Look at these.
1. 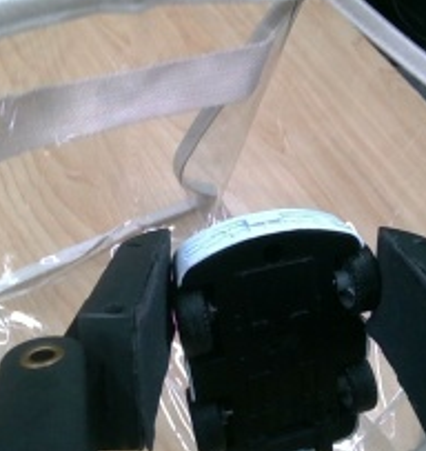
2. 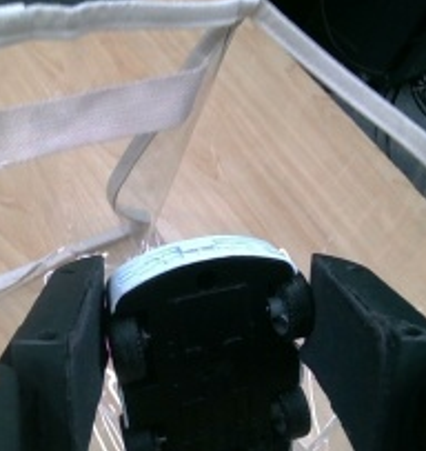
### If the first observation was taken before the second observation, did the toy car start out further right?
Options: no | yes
yes

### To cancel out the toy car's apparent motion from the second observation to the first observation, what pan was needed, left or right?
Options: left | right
right

